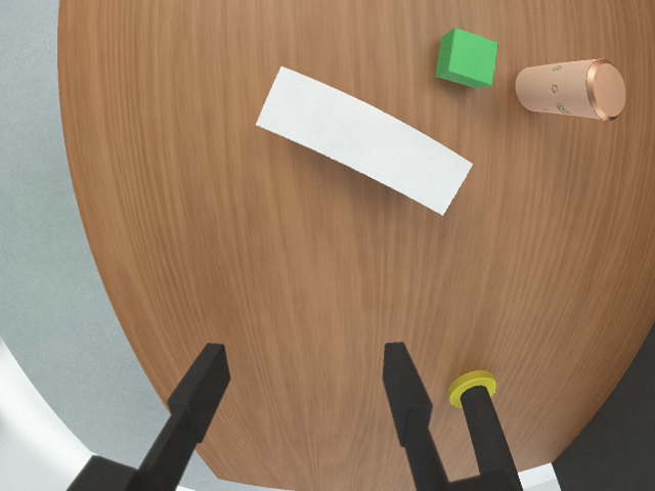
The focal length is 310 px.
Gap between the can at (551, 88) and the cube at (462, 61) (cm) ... 4.8
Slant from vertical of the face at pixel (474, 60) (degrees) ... 90
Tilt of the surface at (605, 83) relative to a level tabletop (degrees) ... 0
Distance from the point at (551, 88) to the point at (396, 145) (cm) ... 17.0
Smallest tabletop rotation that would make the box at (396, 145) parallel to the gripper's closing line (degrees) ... 26
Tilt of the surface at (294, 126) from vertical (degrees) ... 90
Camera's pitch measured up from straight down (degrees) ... 25
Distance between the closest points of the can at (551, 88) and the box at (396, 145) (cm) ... 11.6
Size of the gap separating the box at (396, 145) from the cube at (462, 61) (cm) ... 6.8
